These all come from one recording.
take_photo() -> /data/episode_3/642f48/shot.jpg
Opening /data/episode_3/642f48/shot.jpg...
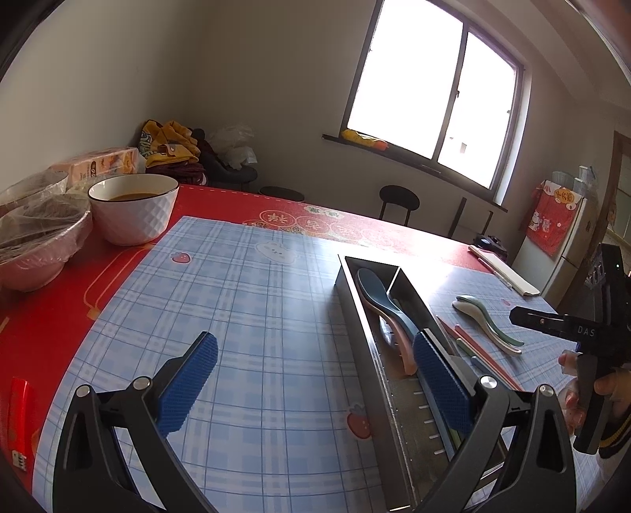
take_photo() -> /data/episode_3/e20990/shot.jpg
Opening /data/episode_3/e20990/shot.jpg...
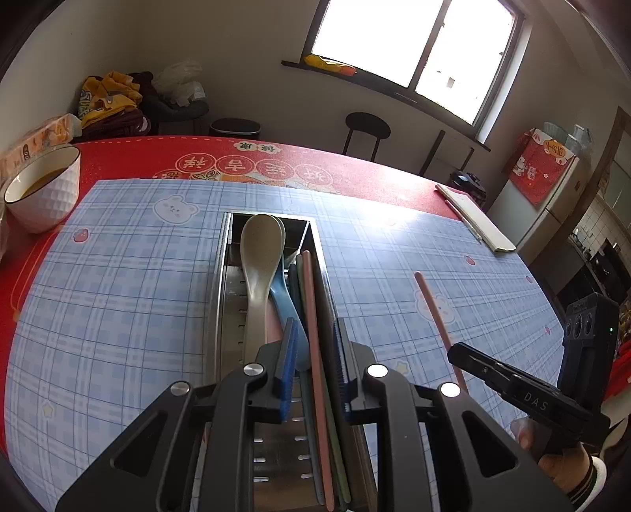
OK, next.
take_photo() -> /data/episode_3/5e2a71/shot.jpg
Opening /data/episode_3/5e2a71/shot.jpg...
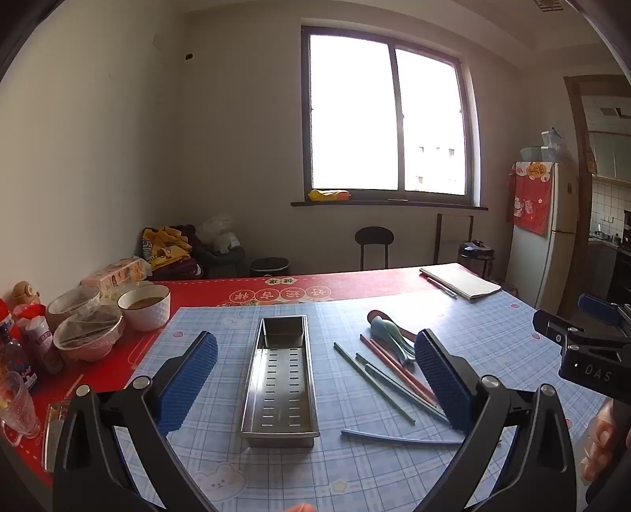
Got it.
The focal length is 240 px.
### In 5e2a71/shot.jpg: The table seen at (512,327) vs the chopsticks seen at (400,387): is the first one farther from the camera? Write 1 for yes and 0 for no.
1

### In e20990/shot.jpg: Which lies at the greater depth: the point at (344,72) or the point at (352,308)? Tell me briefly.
Farther: the point at (344,72)

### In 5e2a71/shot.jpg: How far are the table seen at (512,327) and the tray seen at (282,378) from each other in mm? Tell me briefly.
It's about 536 mm.

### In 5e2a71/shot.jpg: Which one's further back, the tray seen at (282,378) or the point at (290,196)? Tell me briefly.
The point at (290,196), I'd say.

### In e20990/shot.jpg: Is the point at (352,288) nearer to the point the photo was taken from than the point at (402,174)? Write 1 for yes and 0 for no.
1

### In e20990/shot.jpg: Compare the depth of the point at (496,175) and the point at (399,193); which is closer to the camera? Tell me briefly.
The point at (399,193) is nearer.

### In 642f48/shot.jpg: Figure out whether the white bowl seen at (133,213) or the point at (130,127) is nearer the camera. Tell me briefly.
That would be the white bowl seen at (133,213).

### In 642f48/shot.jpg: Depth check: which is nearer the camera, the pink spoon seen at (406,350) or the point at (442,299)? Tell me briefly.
The pink spoon seen at (406,350), I think.

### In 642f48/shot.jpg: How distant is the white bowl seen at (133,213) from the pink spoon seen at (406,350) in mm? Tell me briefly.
Estimated: 343 mm.

